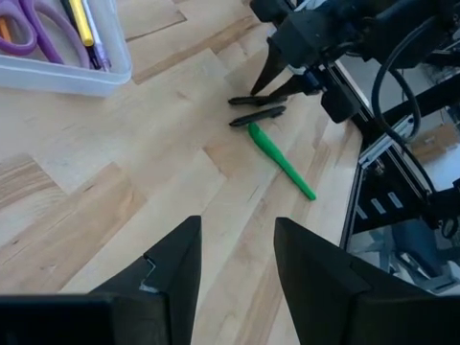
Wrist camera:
fingertips to the scissors at (34, 34) (mm; use signs: + is right and up and forward) ... (-146, 77, 161)
the yellow pencil at (83, 27) left or right of hand ... left
wrist-cam gripper alignment to the orange pencil at (2, 27) (mm; positive means right and up) ... (-163, 81)
the yellow pencil at (83, 27) distance from viewpoint (mm) ... 265
tool tip to the orange pencil at (2, 27) along axis (mm) ... 151
